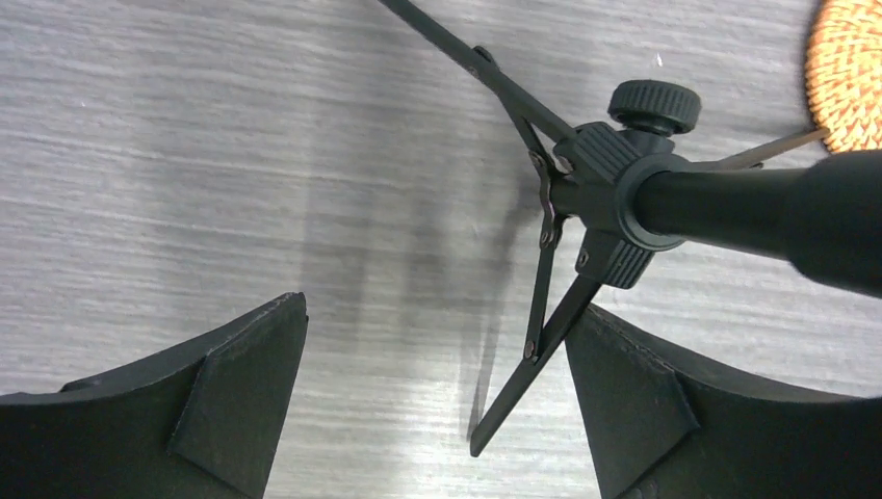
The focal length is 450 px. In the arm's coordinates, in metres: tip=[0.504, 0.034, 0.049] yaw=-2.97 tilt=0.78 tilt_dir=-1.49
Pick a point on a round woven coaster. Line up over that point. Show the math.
Round woven coaster: pixel (844, 61)
Spot straight below the gripper: (427, 291)
Error right in the picture: about 0.161 m
Error up in the picture: about 0.090 m
Picture right, in the arm's axes = (cos(yaw), sin(yaw)) = (cos(-2.97), sin(-2.97)) = (-0.985, -0.171)
Picture up, in the arm's axes = (-sin(yaw), cos(yaw)) = (0.171, -0.985)
Move = error right * picture right + error up * picture up = 0.161 * (-0.985, -0.171) + 0.090 * (0.171, -0.985) = (-0.143, -0.116) m
Target = tip + move = (0.504, 0.034) + (-0.143, -0.116) = (0.361, -0.082) m
Length of the move = sqrt((-0.143)^2 + (-0.116)^2) = 0.184 m
Lined up to begin with (within 0.02 m)? 0.184 >= 0.02, so no
